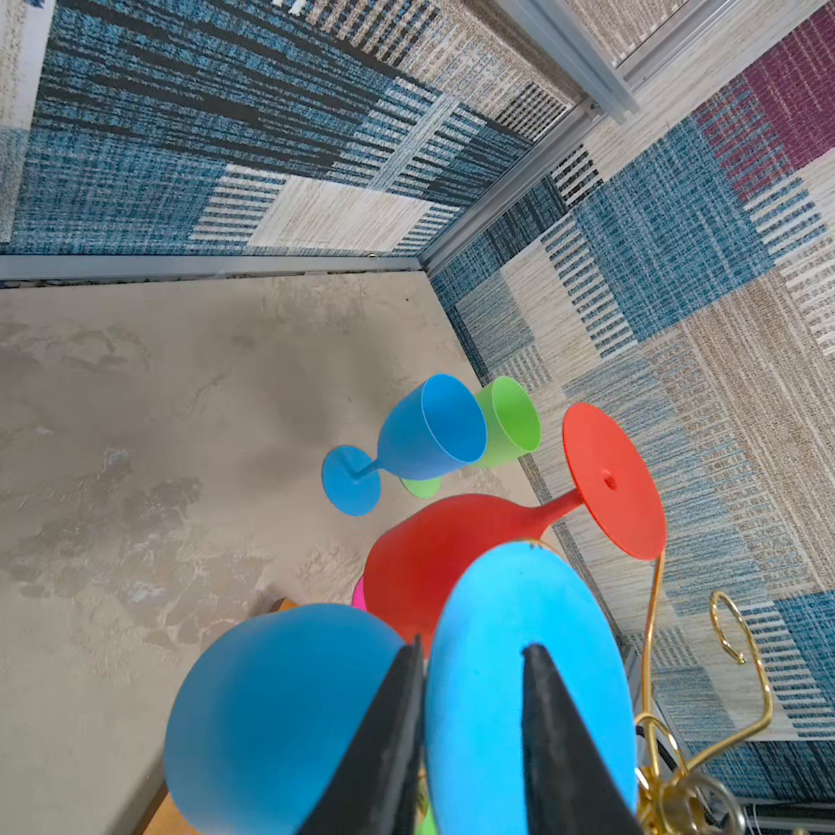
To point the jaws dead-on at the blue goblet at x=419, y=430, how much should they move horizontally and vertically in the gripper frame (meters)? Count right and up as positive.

[-0.043, -0.112]

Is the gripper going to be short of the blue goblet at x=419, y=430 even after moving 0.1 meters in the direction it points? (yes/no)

Yes

